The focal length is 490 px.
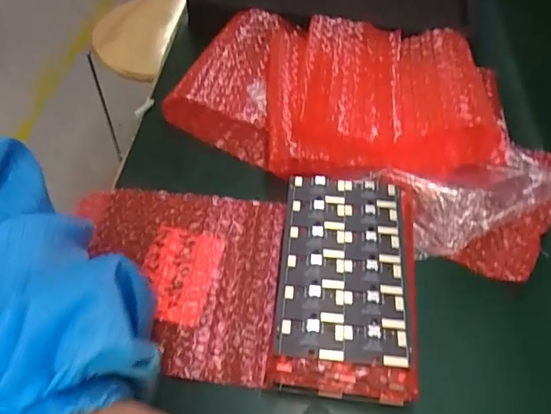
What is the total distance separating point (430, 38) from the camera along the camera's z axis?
444mm

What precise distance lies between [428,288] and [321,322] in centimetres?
11.1

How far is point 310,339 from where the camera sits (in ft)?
0.924

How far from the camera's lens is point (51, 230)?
253 mm

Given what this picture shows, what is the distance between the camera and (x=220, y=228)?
36.5 cm

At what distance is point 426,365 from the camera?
387 millimetres

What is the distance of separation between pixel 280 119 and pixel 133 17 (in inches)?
38.95

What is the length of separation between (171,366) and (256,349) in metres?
0.054

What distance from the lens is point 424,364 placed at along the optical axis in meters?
0.388

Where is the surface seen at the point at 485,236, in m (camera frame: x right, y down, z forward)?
(0.155, 0.022, 0.360)

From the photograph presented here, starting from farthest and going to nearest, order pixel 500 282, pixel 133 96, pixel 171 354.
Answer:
pixel 133 96, pixel 500 282, pixel 171 354

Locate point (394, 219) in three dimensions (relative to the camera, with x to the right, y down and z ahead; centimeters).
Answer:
(8.2, 0.8, 33.7)

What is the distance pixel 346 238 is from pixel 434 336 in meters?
0.119

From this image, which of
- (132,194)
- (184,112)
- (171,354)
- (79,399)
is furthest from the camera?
(184,112)

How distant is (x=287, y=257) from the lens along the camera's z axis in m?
0.316

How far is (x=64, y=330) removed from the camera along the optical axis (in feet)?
0.711

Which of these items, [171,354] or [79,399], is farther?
[171,354]

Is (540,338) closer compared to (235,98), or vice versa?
(540,338)

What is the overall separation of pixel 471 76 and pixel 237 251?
0.241 meters

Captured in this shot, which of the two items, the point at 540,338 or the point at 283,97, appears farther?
the point at 283,97

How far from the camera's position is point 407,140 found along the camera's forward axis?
0.383 metres

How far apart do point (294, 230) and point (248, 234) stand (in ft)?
0.156

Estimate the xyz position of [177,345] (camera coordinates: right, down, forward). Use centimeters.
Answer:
(-6.2, 8.6, 30.6)
